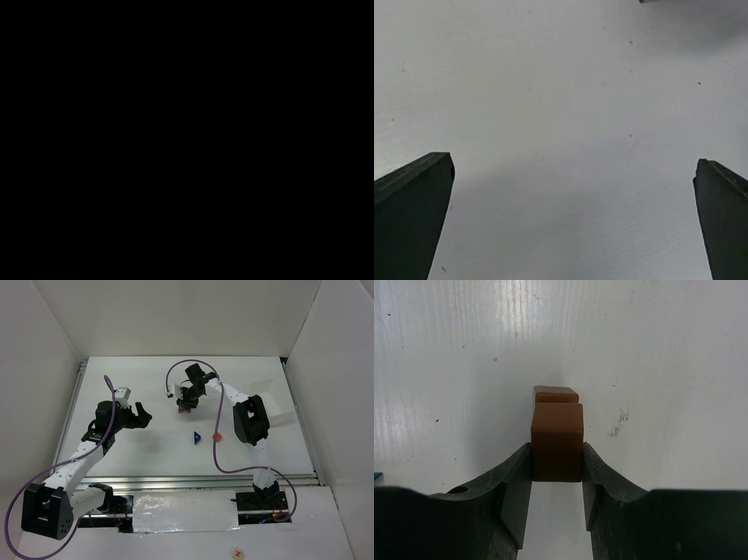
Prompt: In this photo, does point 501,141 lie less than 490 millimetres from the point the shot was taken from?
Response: yes

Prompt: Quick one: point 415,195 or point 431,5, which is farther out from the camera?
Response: point 431,5

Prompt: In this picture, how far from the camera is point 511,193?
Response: 289 millimetres

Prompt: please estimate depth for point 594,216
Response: 303 millimetres

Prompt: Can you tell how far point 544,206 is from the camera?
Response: 294 millimetres

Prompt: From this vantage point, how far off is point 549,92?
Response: 307 millimetres

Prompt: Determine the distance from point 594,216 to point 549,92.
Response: 88 millimetres

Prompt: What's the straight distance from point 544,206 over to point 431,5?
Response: 149 millimetres

